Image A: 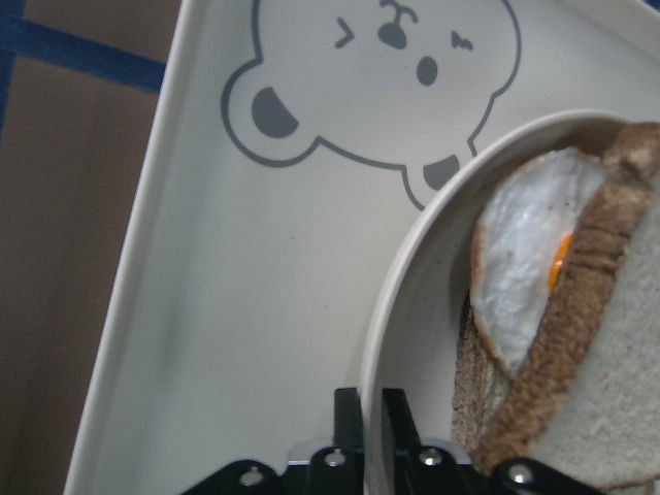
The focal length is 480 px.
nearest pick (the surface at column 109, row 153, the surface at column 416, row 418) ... The surface at column 109, row 153
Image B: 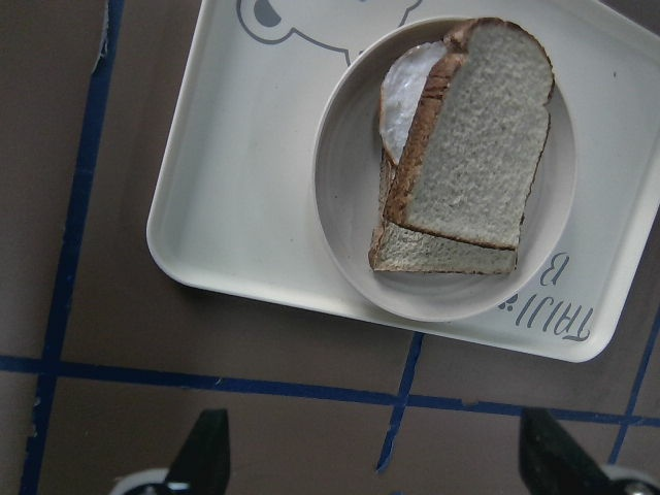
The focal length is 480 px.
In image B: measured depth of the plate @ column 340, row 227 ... 322 millimetres
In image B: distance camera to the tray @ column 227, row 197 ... 295 millimetres
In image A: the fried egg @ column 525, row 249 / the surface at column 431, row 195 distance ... 48 millimetres
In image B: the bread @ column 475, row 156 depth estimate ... 285 millimetres
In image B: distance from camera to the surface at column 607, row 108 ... 373 millimetres
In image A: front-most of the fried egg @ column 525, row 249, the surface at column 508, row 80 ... The fried egg @ column 525, row 249
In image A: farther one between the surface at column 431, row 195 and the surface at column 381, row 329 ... The surface at column 431, row 195
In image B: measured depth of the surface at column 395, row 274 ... 335 millimetres
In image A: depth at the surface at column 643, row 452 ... 173 millimetres
